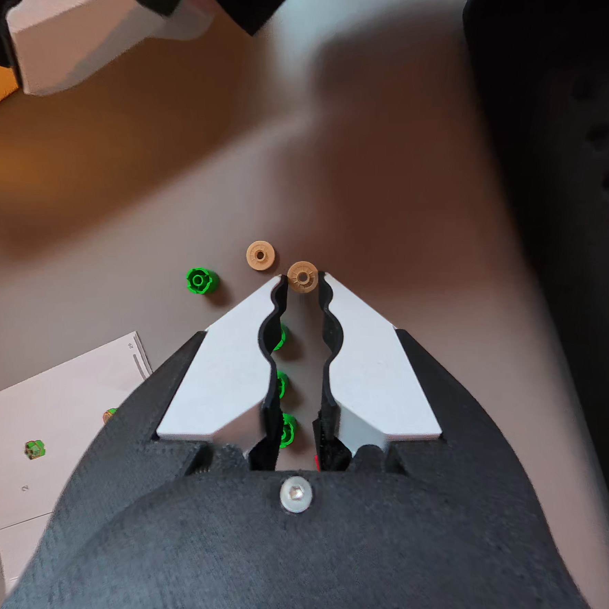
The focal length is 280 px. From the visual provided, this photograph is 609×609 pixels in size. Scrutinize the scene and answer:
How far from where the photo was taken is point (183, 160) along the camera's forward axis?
174 mm

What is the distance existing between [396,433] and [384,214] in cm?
12.4

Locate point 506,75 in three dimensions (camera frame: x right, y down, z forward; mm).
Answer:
(94, -106, 125)

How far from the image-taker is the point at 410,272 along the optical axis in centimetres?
15.4

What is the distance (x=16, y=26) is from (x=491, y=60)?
0.18 m

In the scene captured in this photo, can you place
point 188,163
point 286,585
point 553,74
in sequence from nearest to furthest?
point 286,585 < point 553,74 < point 188,163

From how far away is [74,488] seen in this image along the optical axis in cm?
5.6

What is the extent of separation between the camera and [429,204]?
0.493 ft

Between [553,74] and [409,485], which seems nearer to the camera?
[409,485]

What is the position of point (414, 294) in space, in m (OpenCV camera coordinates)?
(0.062, -0.006, 0.154)

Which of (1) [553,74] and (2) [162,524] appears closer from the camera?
(2) [162,524]

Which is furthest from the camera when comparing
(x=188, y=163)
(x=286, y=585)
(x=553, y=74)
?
(x=188, y=163)

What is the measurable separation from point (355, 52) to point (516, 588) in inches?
8.46

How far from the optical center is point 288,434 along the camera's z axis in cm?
16.1

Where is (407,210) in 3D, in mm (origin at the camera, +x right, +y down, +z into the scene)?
(58, -53, 152)

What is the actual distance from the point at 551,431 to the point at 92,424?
0.28 meters

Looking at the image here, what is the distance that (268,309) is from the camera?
10.6 cm

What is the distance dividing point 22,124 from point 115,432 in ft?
0.83

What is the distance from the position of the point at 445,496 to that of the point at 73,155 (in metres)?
0.26

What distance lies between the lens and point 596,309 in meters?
0.12

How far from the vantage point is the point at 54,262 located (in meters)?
0.19

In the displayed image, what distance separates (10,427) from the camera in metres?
0.21

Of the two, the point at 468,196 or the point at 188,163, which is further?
the point at 188,163
